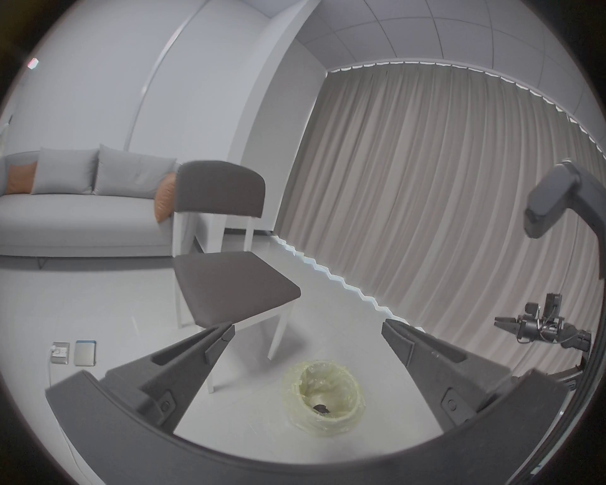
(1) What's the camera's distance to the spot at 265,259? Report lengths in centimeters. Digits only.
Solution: 176
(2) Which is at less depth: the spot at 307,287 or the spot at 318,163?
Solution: spot at 307,287
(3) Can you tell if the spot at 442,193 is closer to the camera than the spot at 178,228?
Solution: No
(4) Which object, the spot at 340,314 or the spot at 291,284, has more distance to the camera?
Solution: spot at 340,314
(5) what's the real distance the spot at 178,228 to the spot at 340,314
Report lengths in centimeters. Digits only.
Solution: 122
